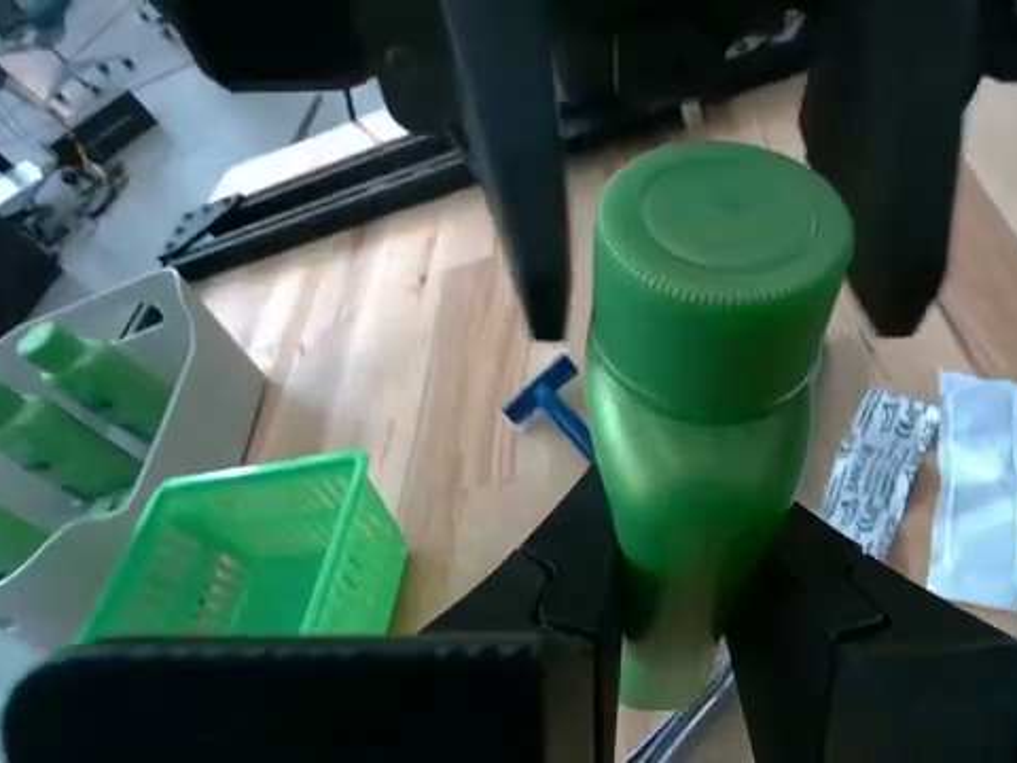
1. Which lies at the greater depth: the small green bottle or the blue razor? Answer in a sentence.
I'd go with the blue razor.
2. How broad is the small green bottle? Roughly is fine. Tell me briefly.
Looks like 22 mm.
